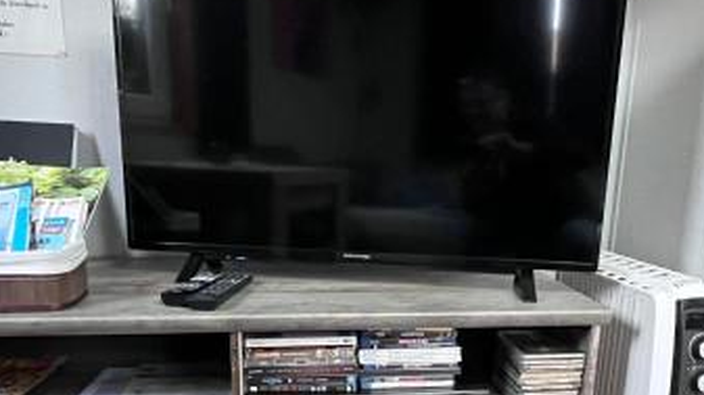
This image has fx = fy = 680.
Query: What is the true 3D distance from the brochure at column 49, row 180 to the flat screen tv at column 366, row 109? Round it.
Result: roughly 0.6 metres
Query: What's the distance to the brochure at column 49, row 180 from the camera position? Round it.
Result: roughly 1.2 metres
Query: Would a ruler show the tv remote on shelf at column 207, row 291 as wider than 0.09 metres?
Result: no
